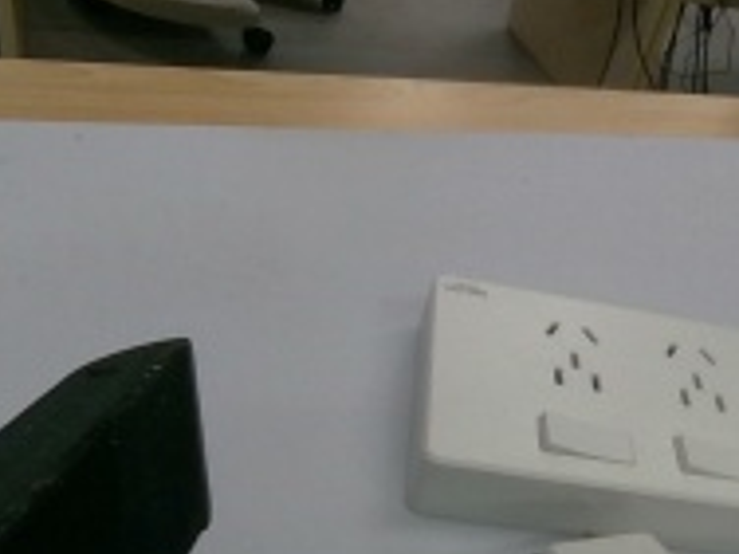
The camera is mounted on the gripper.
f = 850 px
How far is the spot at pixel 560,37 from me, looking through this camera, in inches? Around 77.7 inches
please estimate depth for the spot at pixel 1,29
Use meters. Around 1.395 meters
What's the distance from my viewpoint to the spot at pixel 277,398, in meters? Around 0.275 meters
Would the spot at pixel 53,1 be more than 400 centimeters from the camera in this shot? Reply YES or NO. NO
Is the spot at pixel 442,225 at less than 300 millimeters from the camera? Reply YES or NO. NO
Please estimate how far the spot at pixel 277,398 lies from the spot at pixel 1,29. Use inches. Around 51.3 inches
